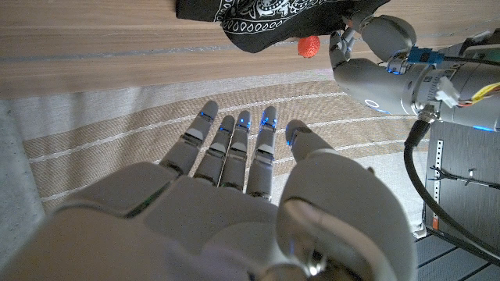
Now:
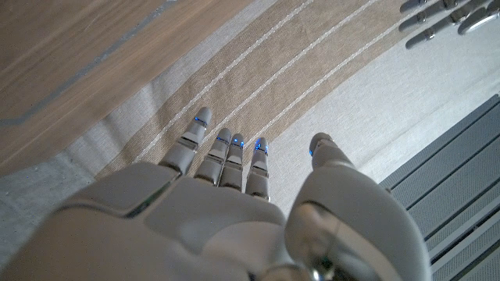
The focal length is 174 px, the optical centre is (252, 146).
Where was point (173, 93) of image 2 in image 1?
[157, 106]
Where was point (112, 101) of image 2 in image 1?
[94, 85]
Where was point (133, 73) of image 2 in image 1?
[128, 75]
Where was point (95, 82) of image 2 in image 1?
[87, 65]
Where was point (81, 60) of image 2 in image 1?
[85, 48]
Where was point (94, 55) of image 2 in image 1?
[99, 50]
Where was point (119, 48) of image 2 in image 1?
[127, 55]
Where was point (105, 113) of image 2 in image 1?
[79, 90]
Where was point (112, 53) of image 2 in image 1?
[118, 55]
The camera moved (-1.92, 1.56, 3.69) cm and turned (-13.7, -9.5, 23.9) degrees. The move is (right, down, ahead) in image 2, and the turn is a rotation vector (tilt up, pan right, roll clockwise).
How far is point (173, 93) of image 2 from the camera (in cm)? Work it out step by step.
In image 1: (157, 106)
Lens distortion: small
With the camera's turn undone = (157, 106) rotated by (13.7, 9.5, -23.9) degrees = (171, 102)
Parallax in y = 102 - 93 = 9 px, too small to triangulate
Depth: about 54.8 cm
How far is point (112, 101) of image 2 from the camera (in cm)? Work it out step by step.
In image 1: (94, 85)
Lens distortion: small
With the camera's turn undone = (94, 85) rotated by (13.7, 9.5, -23.9) degrees = (114, 109)
Parallax in y = 109 - 101 = 8 px, too small to triangulate
Depth: about 45.6 cm
